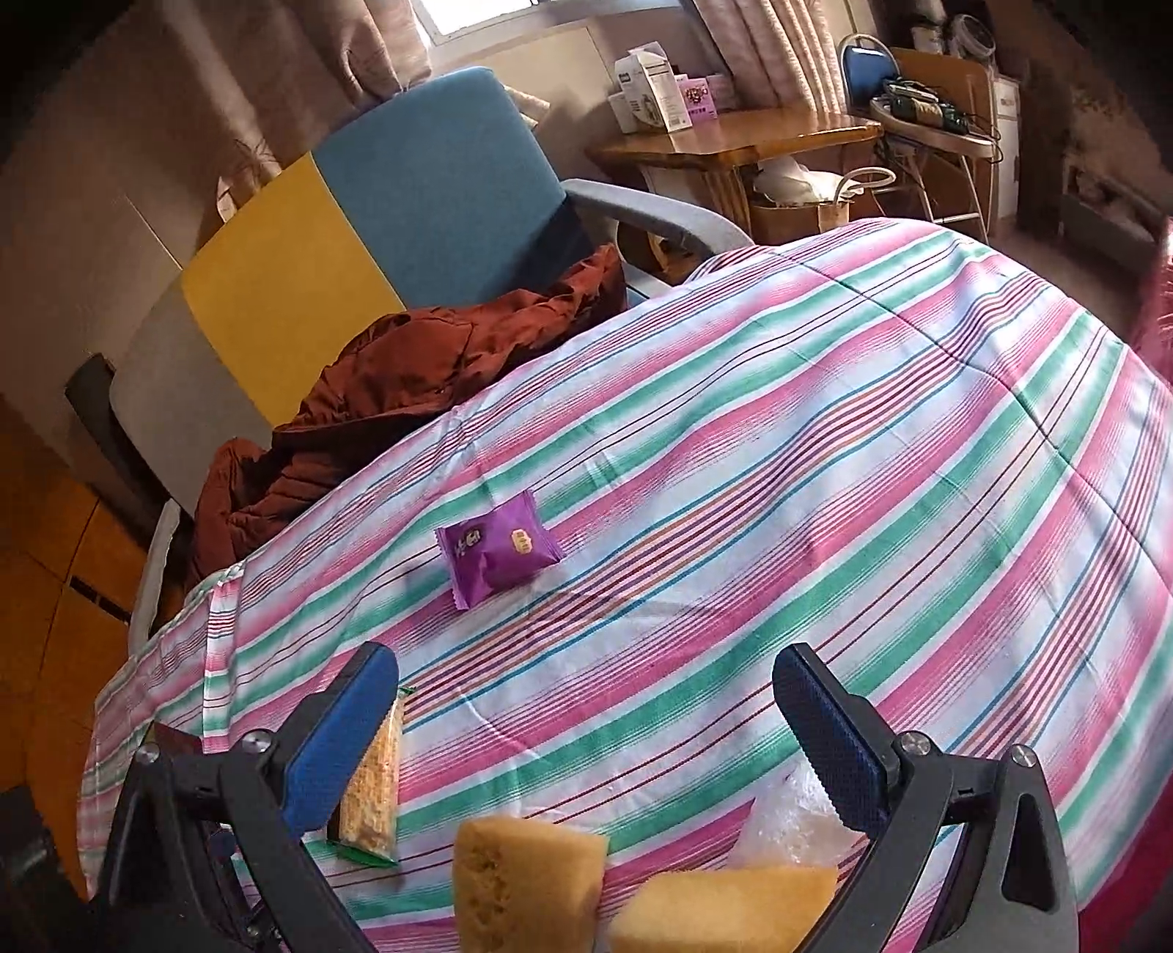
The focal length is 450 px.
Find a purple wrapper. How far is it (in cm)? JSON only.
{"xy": [498, 550], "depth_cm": 23.3}
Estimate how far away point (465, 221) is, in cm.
67.8
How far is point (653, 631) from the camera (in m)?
0.207
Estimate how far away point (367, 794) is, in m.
0.184
